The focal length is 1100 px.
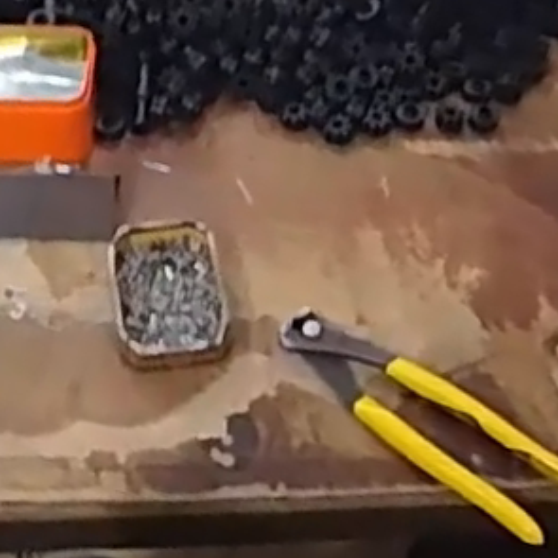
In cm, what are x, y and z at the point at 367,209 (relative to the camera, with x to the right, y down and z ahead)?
(5.3, -4.2, 65.8)

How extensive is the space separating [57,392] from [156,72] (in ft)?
0.766

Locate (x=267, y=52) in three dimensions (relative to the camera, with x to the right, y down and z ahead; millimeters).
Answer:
(-7, -146, 704)

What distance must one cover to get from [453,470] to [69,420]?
0.630ft

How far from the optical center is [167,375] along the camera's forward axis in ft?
1.886

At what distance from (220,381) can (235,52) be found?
238 mm

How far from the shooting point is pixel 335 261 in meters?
0.631

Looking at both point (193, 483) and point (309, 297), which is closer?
point (193, 483)

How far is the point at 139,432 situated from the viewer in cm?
55.2

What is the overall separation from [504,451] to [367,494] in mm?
72

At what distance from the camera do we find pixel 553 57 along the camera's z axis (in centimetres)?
75.7

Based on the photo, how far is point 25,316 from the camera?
59.6cm

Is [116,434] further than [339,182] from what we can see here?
No

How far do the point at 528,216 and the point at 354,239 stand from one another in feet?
0.350

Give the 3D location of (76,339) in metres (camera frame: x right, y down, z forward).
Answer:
(-0.110, 0.033, 0.589)

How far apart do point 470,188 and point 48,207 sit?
253 millimetres

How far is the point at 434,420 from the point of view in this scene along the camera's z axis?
0.568m

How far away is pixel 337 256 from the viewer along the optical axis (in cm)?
63.4

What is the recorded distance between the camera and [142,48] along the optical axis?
699 mm

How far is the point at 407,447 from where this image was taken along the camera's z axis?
55.1 cm

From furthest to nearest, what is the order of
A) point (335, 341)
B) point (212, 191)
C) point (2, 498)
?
point (212, 191)
point (335, 341)
point (2, 498)

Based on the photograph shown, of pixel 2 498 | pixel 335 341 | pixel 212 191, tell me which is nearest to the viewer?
pixel 2 498

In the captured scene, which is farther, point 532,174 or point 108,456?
point 532,174
